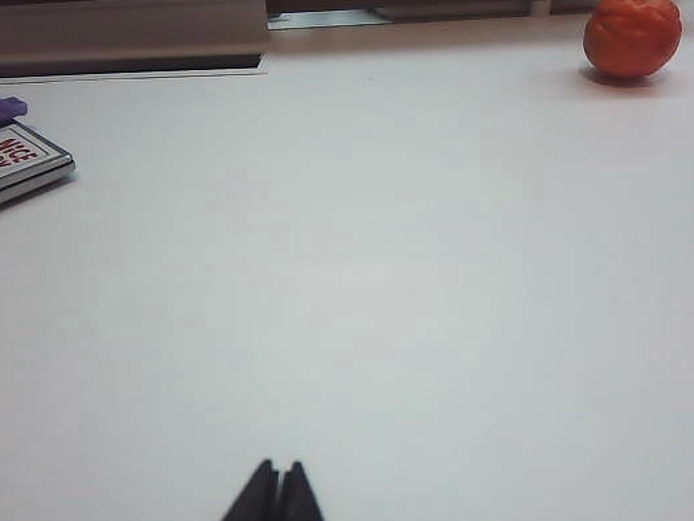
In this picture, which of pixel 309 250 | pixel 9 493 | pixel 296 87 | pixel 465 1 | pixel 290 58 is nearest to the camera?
pixel 9 493

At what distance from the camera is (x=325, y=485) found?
235 millimetres

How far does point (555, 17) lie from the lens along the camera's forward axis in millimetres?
720

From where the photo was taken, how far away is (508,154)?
1.466 ft

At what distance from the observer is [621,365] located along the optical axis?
0.28m

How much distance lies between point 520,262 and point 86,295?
24.5 centimetres

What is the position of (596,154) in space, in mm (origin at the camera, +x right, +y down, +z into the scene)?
(181, -77, 439)

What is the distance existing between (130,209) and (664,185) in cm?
35.8

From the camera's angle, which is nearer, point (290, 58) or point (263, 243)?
point (263, 243)

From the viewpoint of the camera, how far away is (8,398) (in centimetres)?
27.9

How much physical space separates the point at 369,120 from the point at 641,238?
24.3cm

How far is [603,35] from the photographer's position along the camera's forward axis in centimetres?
52.2

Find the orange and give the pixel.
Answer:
(631, 32)

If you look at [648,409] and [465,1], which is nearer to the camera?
[648,409]

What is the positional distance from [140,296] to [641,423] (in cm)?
25.5

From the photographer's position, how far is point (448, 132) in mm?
482

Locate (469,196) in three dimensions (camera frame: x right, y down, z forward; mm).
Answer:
(82, -43, 403)

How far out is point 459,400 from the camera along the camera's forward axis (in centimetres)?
26.5
